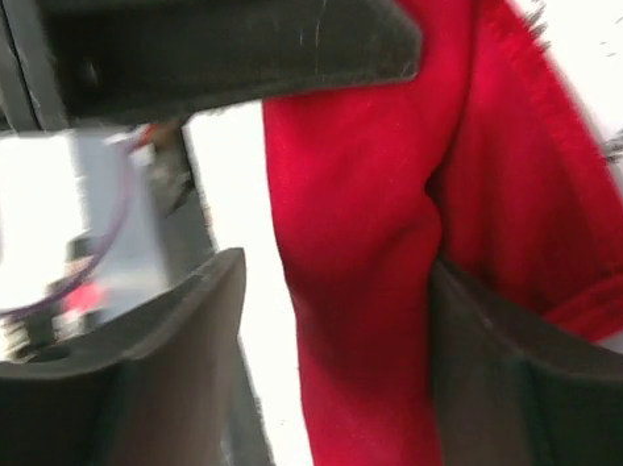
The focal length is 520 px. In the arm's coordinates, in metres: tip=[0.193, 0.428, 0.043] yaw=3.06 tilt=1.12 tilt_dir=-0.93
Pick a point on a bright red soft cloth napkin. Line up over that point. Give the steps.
Bright red soft cloth napkin: at (527, 212)
Spot straight below the gripper: (396, 247)
Offset right in the image ≈ 0.051 m
Offset up in the image ≈ 0.019 m
Image right, in the arm's axes = (cos(yaw), sin(yaw)) = (cos(3.06), sin(3.06)) = (-0.997, 0.082)
Image up, in the arm's axes = (-sin(yaw), cos(yaw)) = (-0.082, -0.997)
Move = offset right · image right + offset up · image up = 0.051 · (-0.997, 0.082) + 0.019 · (-0.082, -0.997) = (-0.052, -0.015) m
New position = tip + move = (0.193, 0.428) + (-0.052, -0.015) = (0.141, 0.413) m
Distance to move = √((-0.052)² + (-0.015)²) = 0.054 m
Lined up already (within 0.02 m)? 0.054 ≥ 0.02, so no
